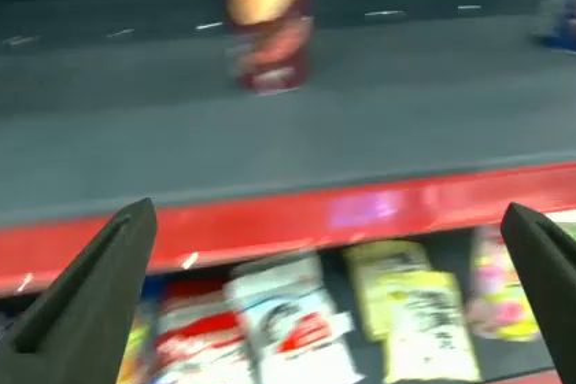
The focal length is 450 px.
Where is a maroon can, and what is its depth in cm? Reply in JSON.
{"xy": [266, 4], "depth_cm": 35.1}
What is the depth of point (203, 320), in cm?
66.3
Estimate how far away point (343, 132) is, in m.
0.359
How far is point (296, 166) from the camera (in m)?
0.325
